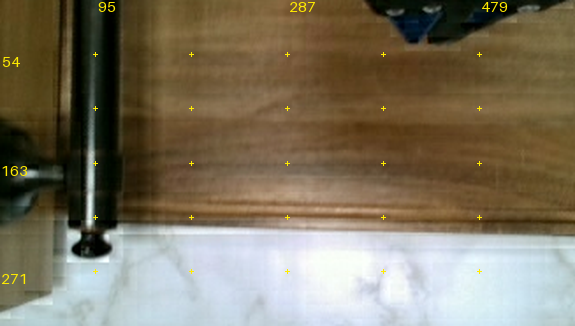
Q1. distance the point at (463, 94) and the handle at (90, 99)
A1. approximately 8 in

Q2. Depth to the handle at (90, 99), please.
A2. approximately 10 in

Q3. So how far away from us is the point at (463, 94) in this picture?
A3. approximately 12 in

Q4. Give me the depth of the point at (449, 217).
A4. approximately 12 in

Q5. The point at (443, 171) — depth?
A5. approximately 12 in

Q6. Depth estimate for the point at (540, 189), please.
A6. approximately 12 in

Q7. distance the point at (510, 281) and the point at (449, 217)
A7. approximately 2 in

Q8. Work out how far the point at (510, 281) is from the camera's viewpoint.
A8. approximately 12 in

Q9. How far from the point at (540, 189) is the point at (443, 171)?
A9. approximately 2 in

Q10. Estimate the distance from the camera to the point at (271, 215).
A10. approximately 13 in

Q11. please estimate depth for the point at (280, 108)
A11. approximately 13 in

